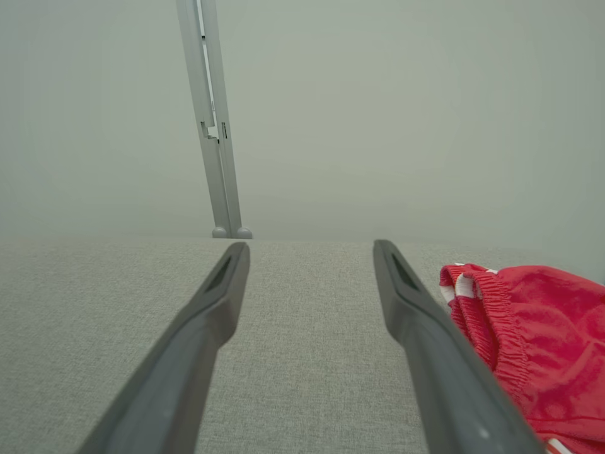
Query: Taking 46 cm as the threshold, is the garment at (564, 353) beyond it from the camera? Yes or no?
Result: no
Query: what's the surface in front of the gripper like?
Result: a plain, speckled grey surface
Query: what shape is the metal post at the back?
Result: it's long, straight and narrow.
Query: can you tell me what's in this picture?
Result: a robot gripper's two grey fingers reach over a plain greyish surface, with a crumpled red piece of fabric on the right and a pale wall with a metal post behind.
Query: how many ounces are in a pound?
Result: there are 16 ounces in a pound.
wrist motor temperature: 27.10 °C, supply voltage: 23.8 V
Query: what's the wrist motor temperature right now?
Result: the wrist motor is at 27.10 °C.
